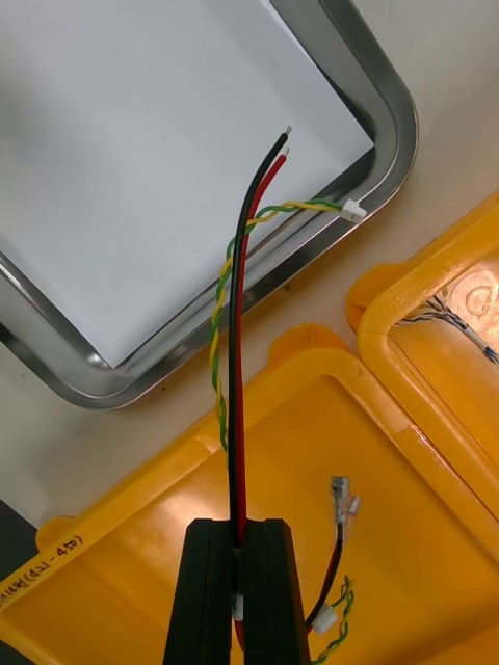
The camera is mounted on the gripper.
<question>How far from the camera would you say the point at (180, 524) is?</question>
<answer>around 32.1 centimetres</answer>
<question>Determine whether the point at (483, 40) or the point at (418, 622) is closer to the camera.</question>
<answer>the point at (483, 40)</answer>
<question>How much distance separates the camera from the point at (204, 26)?</question>
<answer>around 21.3 centimetres</answer>
<question>What is the distance between the point at (234, 189) and the point at (483, 40), measured point to point?</question>
<answer>around 15.0 centimetres</answer>
<question>Range to the point at (89, 296)?</question>
<answer>around 26.4 centimetres</answer>
<question>What's the straight distance from the point at (180, 524) over to the point at (444, 345)?</question>
<answer>around 23.6 centimetres</answer>
<question>At what distance from the camera does the point at (444, 345) appear?</question>
<answer>around 26.4 centimetres</answer>
<question>does the point at (234, 189) sit further than 10 centimetres away from the lens
Answer yes or no.</question>
<answer>yes</answer>
